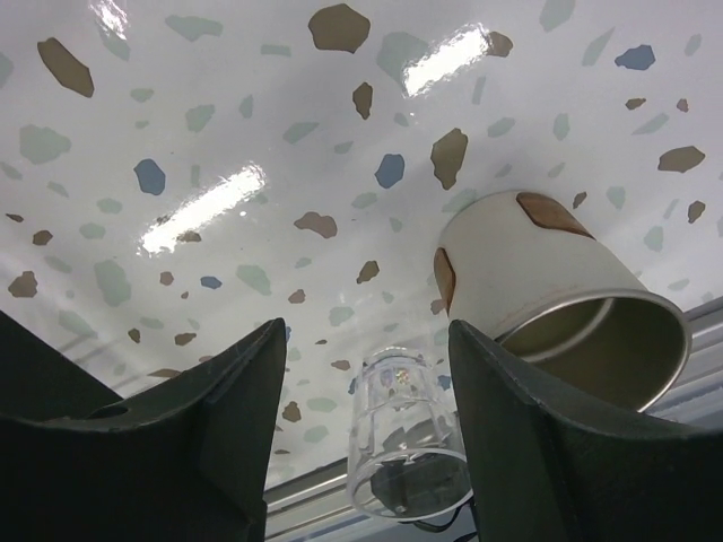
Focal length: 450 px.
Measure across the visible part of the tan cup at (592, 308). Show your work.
Real size: about 10.5 cm
Edges: (445, 228), (686, 359)
Size in pixels = sqrt((686 - 445)^2 + (359 - 228)^2) = 274 px
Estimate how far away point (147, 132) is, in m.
0.172
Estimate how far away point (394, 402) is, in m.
0.218
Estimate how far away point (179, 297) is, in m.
0.220
